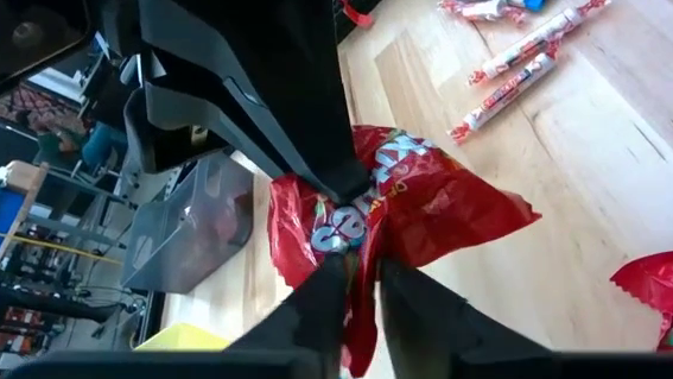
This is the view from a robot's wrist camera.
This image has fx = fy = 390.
What depth would a depth sensor at the camera report for the packet @ (359, 324)? Use feet. Digits only.
Answer:
0.3
Camera-to-spot at pixel (633, 157) range? Use feet. Digits only.
Answer:
0.6
How far does the spot at pixel (116, 223) lie from the point of view of this shot? Use feet. Digits only.
Answer:
14.1
Estimate the distance from the camera to the spot at pixel (5, 183). Use feet. Digits only.
Answer:
11.2
i need the depth for the spot at pixel (562, 267)
Use feet. Digits only.
Answer:
0.7
